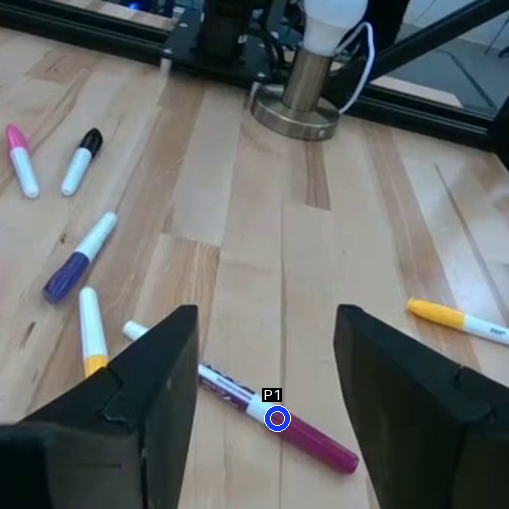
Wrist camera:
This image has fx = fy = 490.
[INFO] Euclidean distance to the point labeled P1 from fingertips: 14.4cm.
